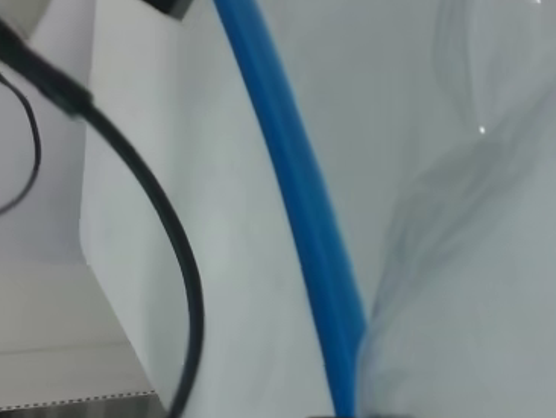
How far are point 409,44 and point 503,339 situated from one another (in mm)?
117

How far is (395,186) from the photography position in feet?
1.166

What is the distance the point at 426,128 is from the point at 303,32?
9.6cm

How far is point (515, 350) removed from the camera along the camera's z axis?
300 millimetres

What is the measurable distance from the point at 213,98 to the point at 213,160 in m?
0.034

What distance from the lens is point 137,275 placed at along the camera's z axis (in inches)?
25.40

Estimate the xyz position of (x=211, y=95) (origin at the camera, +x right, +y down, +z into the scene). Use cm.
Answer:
(-3.5, -6.1, 50.6)

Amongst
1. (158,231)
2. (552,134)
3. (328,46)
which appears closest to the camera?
(552,134)

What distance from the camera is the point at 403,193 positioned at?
35.1 centimetres

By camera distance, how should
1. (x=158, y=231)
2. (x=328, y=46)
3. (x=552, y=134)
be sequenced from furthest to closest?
(x=158, y=231), (x=328, y=46), (x=552, y=134)

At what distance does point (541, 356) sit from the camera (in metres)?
0.291

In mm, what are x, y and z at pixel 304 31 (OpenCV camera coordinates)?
(12, -78, 411)

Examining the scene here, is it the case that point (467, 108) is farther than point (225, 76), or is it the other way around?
point (225, 76)

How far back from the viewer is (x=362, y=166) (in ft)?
1.233

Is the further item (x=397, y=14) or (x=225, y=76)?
(x=225, y=76)

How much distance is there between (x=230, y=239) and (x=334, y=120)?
0.127m

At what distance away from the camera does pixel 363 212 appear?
14.73 inches

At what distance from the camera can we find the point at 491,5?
30.7 cm

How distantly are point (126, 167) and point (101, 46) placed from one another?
9.5cm

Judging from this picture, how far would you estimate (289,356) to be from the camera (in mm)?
442

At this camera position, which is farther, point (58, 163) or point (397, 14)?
point (58, 163)

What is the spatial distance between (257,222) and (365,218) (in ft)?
0.334

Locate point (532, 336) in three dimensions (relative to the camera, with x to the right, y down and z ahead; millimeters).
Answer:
(82, 41, 294)
